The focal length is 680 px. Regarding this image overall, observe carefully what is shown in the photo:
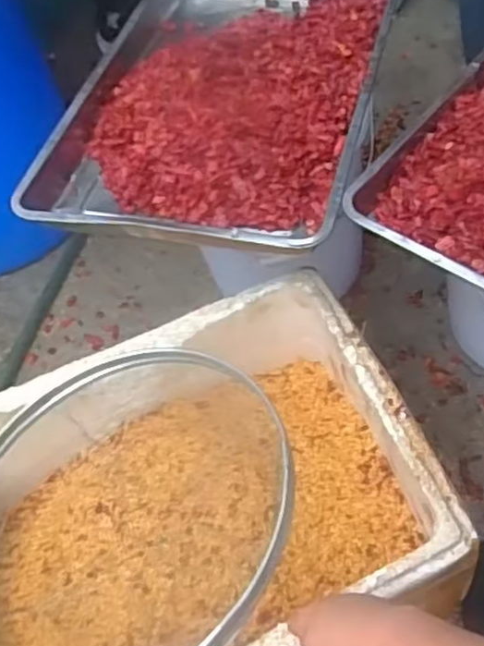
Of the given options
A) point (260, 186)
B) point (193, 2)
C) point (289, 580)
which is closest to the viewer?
point (289, 580)

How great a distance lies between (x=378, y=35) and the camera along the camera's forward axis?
37.52 inches

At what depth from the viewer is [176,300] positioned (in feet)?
4.367

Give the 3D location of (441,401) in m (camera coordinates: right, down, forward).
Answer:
(0.326, 0.128, 1.069)

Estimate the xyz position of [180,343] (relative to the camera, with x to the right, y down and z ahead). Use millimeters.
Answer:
(-77, 28, 938)

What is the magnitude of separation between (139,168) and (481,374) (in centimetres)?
62.0

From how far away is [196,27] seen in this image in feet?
3.651

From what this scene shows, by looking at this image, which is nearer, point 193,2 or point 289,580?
point 289,580

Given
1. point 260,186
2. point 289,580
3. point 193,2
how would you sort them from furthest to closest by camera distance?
point 193,2 > point 260,186 > point 289,580

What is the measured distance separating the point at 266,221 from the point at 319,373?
290 millimetres

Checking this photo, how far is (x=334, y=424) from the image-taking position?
901 mm

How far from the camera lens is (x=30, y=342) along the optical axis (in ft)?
4.381

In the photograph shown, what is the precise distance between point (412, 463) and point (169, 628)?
1.068 ft

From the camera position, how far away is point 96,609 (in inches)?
31.93

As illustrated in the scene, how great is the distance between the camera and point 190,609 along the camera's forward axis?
76.7 cm

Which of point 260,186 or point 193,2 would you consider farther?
point 193,2

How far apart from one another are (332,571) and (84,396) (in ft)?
1.348

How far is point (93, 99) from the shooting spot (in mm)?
998

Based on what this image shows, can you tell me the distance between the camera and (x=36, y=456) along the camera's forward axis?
3.521 feet

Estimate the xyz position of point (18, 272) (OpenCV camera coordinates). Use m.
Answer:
(-0.436, -0.100, 1.468)

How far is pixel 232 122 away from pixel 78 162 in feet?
0.707

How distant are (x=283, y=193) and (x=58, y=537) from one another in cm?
51.5
